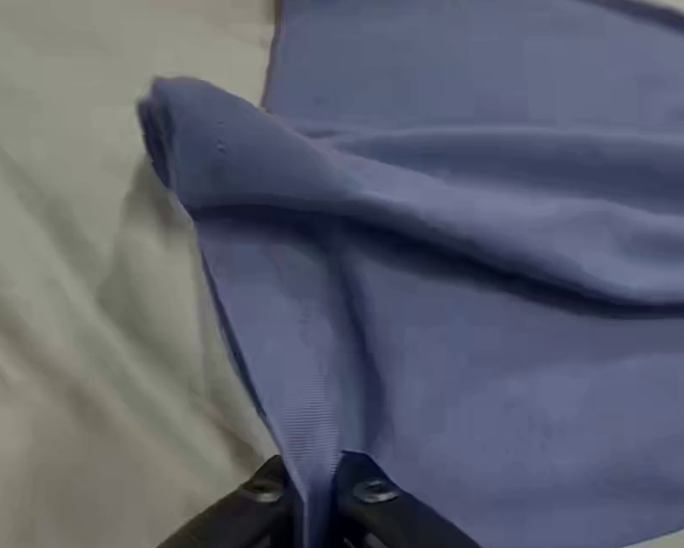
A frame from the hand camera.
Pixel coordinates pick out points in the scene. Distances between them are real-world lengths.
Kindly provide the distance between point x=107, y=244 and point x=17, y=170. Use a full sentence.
From point x=107, y=244 to point x=17, y=170 it is 5.5 cm.
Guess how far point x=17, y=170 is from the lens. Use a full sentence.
Point x=17, y=170 has a depth from the camera of 14.9 cm.
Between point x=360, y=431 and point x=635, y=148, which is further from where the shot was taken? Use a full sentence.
Measured from the camera, the farther of point x=635, y=148 and point x=360, y=431 is point x=635, y=148.
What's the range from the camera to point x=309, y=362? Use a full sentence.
The estimated depth of point x=309, y=362 from the camera is 14.6 cm.
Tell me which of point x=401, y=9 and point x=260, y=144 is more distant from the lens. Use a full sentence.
As for point x=401, y=9 and point x=260, y=144, the farther away is point x=401, y=9.
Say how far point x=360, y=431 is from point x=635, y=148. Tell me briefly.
Straight-line distance, point x=360, y=431 to point x=635, y=148: 16.5 cm.
